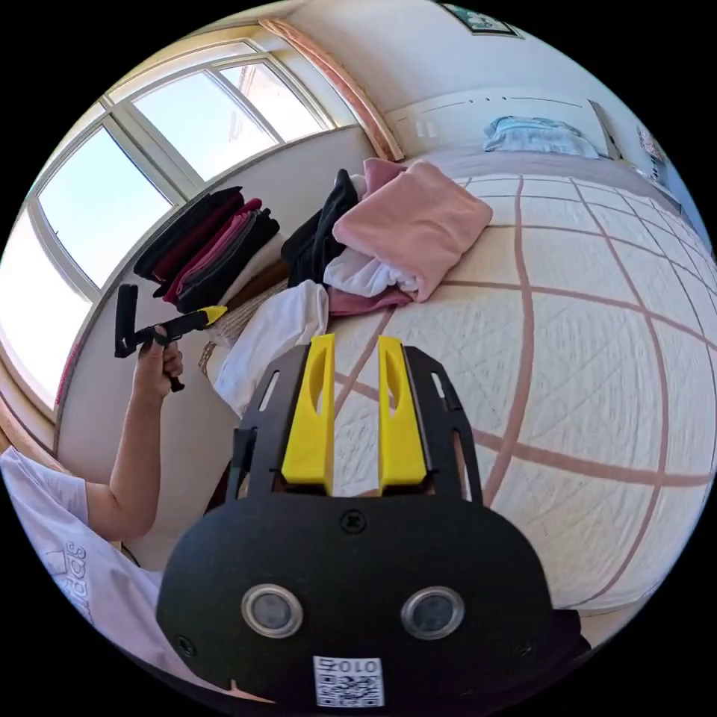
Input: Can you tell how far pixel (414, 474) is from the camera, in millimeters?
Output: 60
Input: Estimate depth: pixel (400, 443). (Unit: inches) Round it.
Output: 3
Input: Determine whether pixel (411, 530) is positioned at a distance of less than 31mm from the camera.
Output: no
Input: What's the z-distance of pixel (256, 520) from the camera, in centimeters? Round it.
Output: 4
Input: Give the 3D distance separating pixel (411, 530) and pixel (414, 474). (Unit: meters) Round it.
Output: 0.02
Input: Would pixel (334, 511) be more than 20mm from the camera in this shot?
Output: yes
